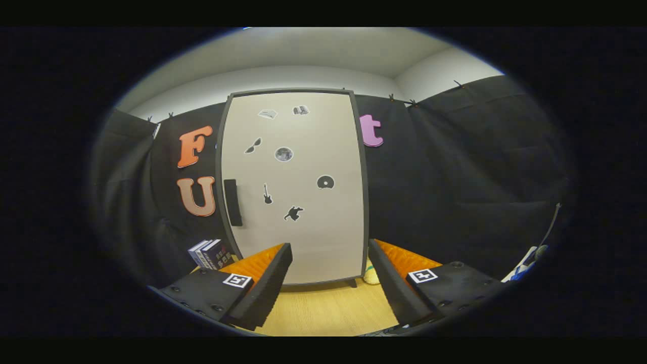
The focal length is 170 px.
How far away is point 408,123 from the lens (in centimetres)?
116.3

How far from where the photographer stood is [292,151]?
417mm

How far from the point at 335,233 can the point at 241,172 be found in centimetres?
31.7

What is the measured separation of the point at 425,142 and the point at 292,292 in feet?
4.482

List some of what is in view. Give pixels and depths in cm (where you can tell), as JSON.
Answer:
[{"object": "cabinet door", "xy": [303, 227], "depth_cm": 43.1}, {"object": "desk", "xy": [328, 308]}, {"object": "dull plastic handle", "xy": [232, 202], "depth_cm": 37.1}, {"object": "books", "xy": [210, 254], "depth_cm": 52.8}]

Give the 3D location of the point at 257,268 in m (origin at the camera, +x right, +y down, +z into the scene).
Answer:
(-0.049, 0.064, 0.096)

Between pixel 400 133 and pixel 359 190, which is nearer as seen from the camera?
pixel 359 190

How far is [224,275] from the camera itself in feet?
0.232

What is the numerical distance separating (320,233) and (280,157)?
0.850ft

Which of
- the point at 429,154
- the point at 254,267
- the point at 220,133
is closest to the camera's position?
the point at 254,267

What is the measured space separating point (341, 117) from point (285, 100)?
0.177 m

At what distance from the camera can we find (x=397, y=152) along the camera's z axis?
45.13 inches

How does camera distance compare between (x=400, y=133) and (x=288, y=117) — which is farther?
(x=400, y=133)

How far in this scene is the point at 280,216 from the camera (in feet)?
1.364

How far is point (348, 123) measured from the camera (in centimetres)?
44.6

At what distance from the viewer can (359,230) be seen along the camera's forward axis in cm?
45.4

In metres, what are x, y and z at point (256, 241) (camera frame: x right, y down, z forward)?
(-0.197, 0.170, 0.408)

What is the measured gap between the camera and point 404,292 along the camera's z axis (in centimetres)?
6.2
